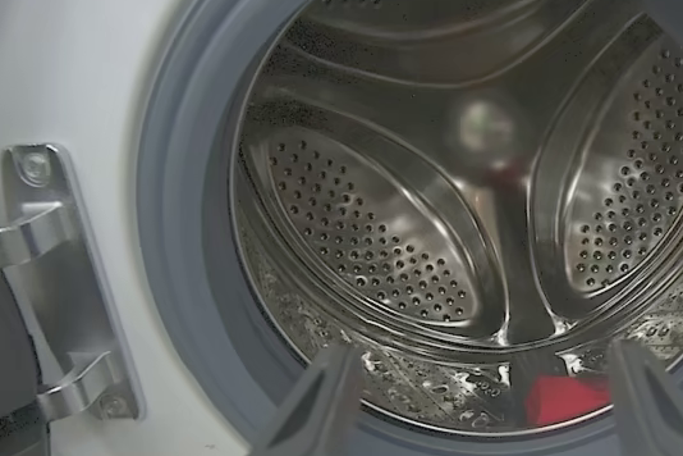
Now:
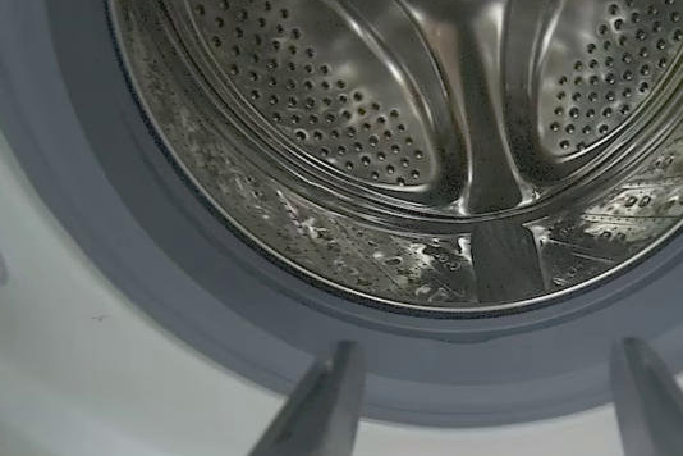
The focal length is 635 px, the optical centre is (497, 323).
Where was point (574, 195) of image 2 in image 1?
[602, 326]
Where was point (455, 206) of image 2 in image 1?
[496, 338]
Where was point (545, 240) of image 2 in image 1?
[576, 367]
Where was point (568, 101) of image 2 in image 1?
[591, 246]
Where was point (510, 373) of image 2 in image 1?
out of view
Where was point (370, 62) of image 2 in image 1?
[419, 219]
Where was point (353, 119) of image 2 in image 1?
[405, 267]
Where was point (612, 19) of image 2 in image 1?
[625, 178]
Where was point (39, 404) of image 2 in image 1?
out of view
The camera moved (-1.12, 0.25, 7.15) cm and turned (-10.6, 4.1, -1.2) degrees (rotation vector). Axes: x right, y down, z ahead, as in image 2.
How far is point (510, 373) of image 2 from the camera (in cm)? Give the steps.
Same point in image 1: out of view, so can't triangulate
Depth ≈ 32.5 cm
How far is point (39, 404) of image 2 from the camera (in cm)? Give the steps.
Same point in image 1: out of view, so can't triangulate
Depth ≈ 29.0 cm
